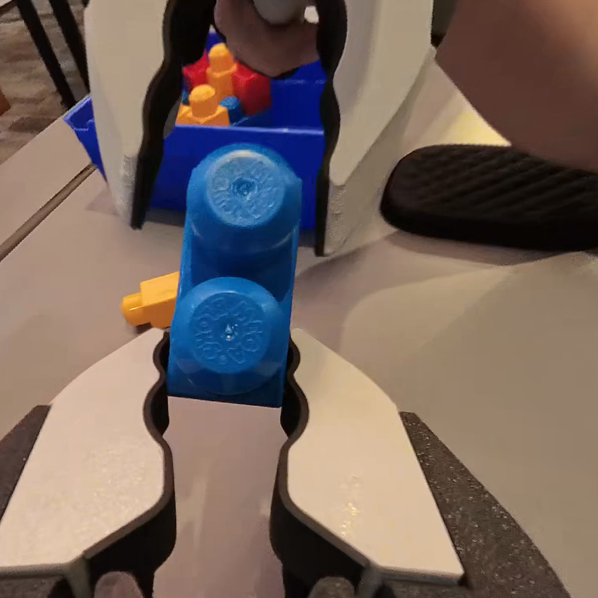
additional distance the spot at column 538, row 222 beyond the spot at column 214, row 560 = 16 cm.
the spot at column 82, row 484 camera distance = 6 cm.
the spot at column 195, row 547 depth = 23 cm.
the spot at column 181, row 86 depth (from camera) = 13 cm.
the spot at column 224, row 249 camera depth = 10 cm.
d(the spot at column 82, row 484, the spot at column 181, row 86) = 12 cm.
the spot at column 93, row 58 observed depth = 11 cm.
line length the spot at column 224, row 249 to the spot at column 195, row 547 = 21 cm.
